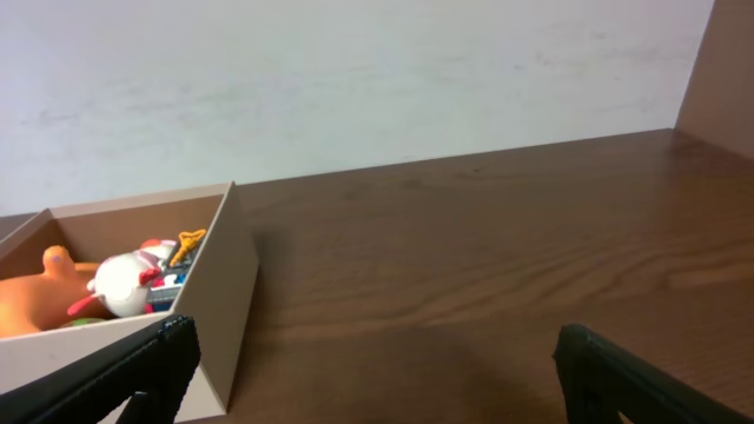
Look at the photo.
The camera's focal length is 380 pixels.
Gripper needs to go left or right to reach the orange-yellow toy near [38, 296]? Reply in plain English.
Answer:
Confirmed: left.
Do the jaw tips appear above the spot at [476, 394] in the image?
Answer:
Yes.
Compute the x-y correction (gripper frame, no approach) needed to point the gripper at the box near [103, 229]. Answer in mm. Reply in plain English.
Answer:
The alignment correction needed for the box near [103, 229] in the tool frame is 272 millimetres to the left and 103 millimetres down.
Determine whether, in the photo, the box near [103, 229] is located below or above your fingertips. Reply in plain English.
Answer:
In the photo, the box near [103, 229] is above the fingertips.
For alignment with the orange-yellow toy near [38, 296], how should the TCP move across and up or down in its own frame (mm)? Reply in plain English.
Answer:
You'd move 248 millimetres to the left and 102 millimetres down.
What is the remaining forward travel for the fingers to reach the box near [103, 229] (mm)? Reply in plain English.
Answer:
263 millimetres more.
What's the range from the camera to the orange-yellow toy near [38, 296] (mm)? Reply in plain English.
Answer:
About 279 millimetres from the camera.
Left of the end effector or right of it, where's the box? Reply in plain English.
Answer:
My answer: left.
